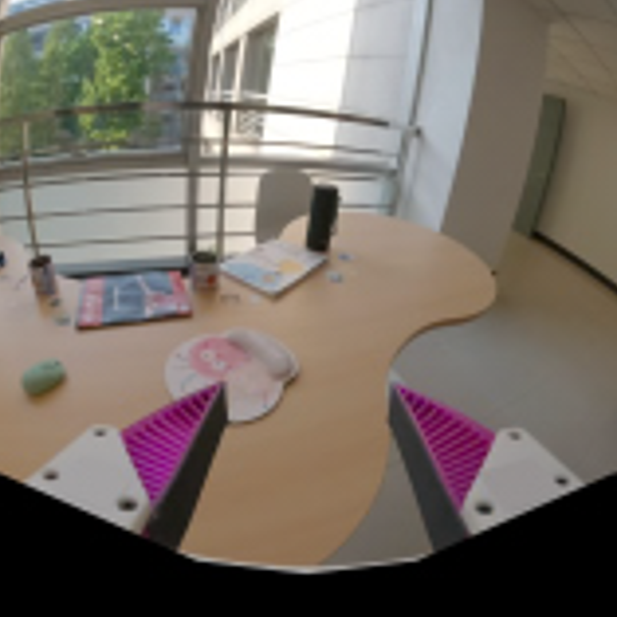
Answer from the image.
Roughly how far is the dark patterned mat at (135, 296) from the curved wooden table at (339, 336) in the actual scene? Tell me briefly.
49 centimeters
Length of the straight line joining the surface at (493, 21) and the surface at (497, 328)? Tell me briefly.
Approximately 226 centimeters.
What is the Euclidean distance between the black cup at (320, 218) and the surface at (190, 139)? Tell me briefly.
I get 127 centimeters.
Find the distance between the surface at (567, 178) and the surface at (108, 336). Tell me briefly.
~561 centimeters
